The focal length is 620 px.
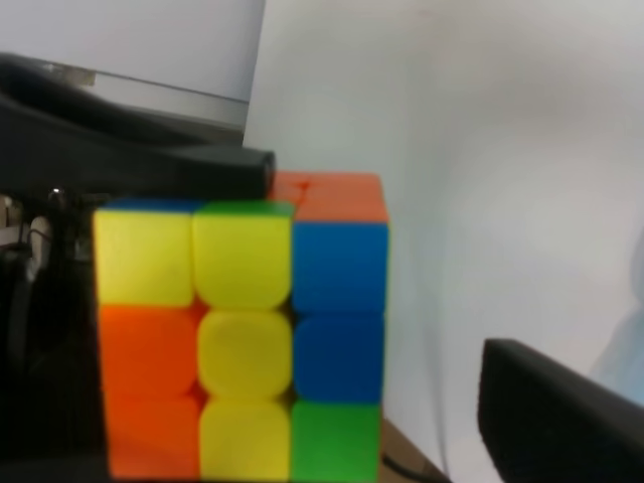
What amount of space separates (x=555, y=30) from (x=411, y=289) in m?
0.17

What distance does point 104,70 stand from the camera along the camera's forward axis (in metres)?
1.09

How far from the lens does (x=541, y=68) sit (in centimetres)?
32.6

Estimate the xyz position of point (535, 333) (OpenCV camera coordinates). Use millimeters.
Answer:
(107, 41, 319)

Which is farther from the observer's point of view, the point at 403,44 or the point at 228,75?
the point at 228,75

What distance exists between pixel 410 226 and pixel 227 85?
2.766 ft

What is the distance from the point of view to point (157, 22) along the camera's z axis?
106.8cm

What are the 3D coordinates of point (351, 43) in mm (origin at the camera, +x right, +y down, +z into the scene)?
(19, -169, 499)

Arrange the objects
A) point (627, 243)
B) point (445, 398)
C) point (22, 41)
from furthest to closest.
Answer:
point (22, 41), point (445, 398), point (627, 243)

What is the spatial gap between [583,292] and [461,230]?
0.09m

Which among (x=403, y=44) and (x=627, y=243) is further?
(x=403, y=44)

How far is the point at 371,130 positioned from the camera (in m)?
0.46

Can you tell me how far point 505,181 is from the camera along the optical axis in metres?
0.34

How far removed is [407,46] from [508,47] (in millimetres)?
97

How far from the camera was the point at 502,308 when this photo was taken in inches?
13.30

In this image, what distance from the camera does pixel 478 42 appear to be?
14.47 inches

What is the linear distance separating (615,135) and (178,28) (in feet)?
3.11

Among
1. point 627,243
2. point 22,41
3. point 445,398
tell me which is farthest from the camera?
point 22,41

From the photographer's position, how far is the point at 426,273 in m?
0.39

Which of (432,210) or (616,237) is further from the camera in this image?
(432,210)

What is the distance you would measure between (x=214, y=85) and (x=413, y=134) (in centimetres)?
82.0

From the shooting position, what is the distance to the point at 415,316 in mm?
397

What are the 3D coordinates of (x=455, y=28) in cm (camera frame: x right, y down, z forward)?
(7.9, -14.0, 38.6)
